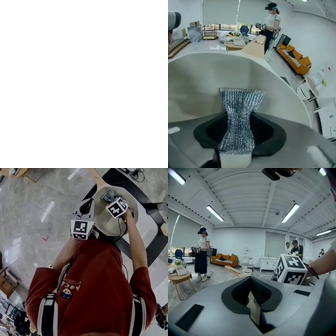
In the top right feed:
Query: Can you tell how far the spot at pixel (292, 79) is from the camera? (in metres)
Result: 1.91
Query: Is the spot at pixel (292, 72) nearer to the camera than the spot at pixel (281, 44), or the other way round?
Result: spot at pixel (292, 72)
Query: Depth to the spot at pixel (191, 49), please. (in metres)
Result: 1.31
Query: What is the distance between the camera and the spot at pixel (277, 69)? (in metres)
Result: 1.98
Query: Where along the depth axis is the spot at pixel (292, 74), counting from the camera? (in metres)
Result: 2.07
